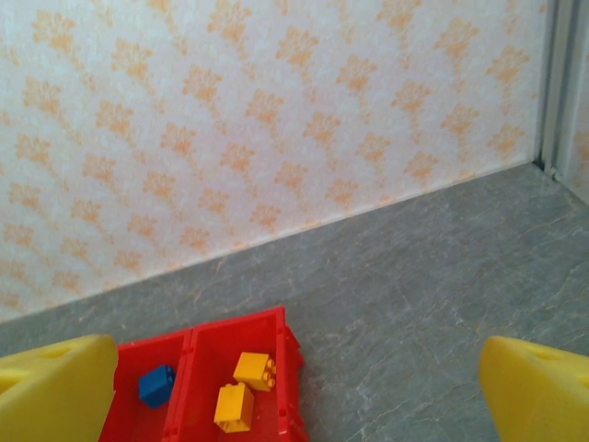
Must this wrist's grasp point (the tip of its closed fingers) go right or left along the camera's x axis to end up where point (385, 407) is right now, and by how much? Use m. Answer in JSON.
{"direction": "right", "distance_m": 0.092}

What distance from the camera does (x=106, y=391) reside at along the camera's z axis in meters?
0.089

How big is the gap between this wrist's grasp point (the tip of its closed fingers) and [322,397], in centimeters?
36.2

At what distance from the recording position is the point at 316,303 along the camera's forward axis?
0.514m

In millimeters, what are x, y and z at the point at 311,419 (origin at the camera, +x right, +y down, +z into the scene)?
(15, 223, 397)

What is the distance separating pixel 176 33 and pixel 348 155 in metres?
0.306

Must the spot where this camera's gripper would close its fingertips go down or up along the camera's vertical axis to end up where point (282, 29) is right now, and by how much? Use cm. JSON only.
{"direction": "up", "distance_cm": 28.7}

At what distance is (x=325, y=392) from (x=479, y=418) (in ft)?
0.524

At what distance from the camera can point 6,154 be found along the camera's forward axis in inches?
21.65

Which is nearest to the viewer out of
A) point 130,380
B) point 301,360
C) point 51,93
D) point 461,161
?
point 301,360

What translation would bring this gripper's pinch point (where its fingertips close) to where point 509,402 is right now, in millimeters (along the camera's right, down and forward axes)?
(48, 7, -12)

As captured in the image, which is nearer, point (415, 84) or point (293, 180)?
point (415, 84)

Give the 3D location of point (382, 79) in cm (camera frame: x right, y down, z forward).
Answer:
(12.3, -20.2, 52.4)

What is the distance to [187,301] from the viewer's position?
23.78 inches

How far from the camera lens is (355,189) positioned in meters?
0.632

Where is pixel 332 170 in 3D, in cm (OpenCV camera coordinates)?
(5.8, -8.0, 60.8)

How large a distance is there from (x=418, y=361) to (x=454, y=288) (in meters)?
0.111

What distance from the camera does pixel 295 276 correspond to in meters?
0.566

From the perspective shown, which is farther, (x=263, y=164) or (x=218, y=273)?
(x=218, y=273)

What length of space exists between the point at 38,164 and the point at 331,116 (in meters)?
0.468

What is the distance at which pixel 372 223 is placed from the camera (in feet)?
1.974

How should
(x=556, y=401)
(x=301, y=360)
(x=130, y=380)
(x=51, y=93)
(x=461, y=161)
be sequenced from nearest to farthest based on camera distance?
1. (x=556, y=401)
2. (x=301, y=360)
3. (x=130, y=380)
4. (x=51, y=93)
5. (x=461, y=161)

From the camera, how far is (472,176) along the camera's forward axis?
0.628m

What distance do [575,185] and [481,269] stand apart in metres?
0.242

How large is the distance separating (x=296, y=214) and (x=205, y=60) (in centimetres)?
29.3

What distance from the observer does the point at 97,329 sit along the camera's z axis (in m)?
0.624
